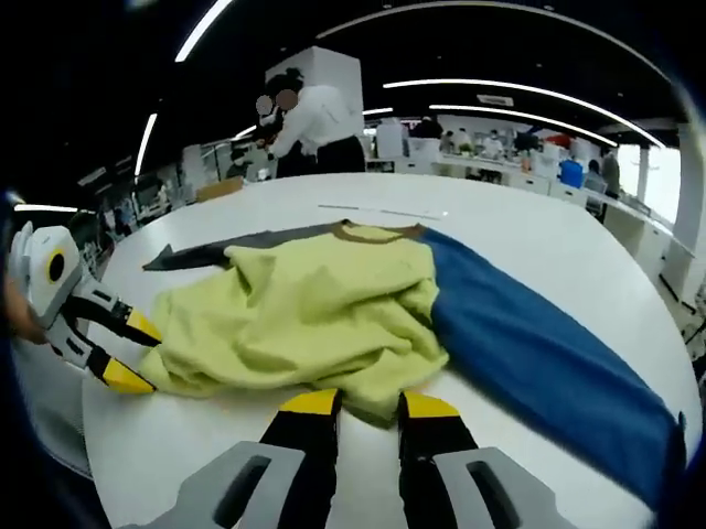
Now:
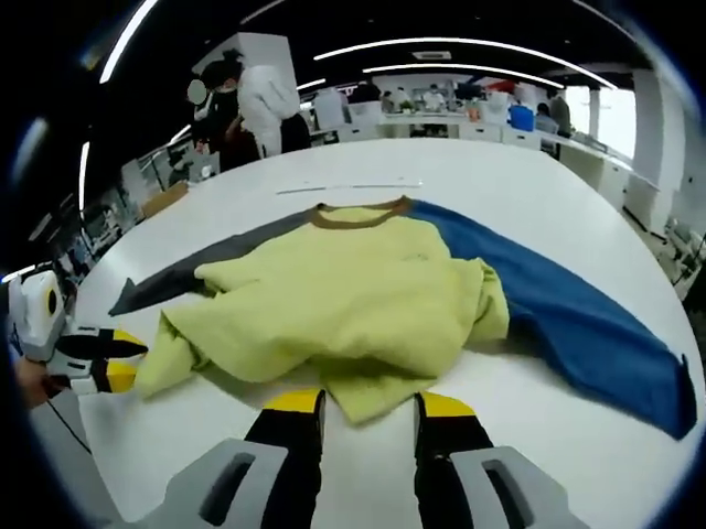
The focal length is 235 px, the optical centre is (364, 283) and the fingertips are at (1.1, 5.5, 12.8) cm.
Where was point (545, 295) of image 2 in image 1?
[524, 324]
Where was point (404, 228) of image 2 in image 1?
[406, 249]
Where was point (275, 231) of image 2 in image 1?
[301, 235]
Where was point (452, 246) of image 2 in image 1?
[440, 269]
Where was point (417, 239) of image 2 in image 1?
[414, 260]
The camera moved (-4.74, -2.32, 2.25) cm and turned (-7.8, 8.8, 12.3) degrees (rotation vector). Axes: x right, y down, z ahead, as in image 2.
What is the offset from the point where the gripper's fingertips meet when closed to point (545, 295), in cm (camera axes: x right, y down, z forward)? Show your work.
Match in image 1: (524, 324)
Lens distortion: too large to triangulate
Depth by eye: about 14.6 cm
Right of the camera: about 14.4 cm
Down from the camera: about 1.0 cm
From the fingertips = (right, down, depth) - fingertips = (14.4, 1.0, 14.6) - (1.1, 5.5, 12.8) = (13.3, -4.5, 1.8) cm
If I closed now, would that point be between the fingertips? no
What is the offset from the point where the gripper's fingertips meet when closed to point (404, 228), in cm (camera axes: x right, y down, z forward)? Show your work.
Match in image 1: (406, 249)
Lens distortion: small
Without the rotation = (406, 249) rotated by (7.8, -8.8, -12.3) degrees = (359, 212)
Parallax in x = 359 - 404 = -45 px
Pixels from centre = 359 - 364 = -5 px
Depth = (focal length * move right - pixels from centre * move ahead) / parallax = (235 * (-4.74) - (-5) * 2.25) / (-45) = (-1113.9 - (-11.25)) / (-45) = -1102.65 / (-45) = 24.5 cm
Right of the camera: about 4.3 cm
Down from the camera: about -5.9 cm
From the fingertips = (right, down, depth) - fingertips = (4.3, -5.9, 24.5) - (1.1, 5.5, 12.8) = (3.2, -11.4, 11.7) cm
If I closed now, would that point be between the fingertips? no
